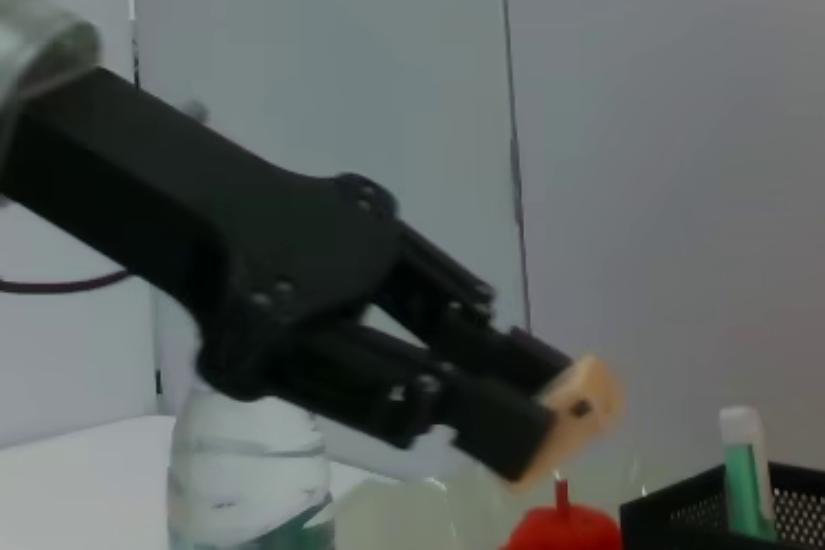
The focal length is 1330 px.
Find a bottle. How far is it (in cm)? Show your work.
Position in the image: (247, 476)
Endpoints: (168, 492), (328, 492)
Size in the image = 328 - 168 = 160 px
True size ≈ 5.8 cm
Distance from the camera = focal length · true size / size in the image = 1330 · 5.8 / 160 = 48.2 cm
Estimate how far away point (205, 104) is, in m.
0.997
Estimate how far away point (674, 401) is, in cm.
67.2
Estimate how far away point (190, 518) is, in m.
0.477
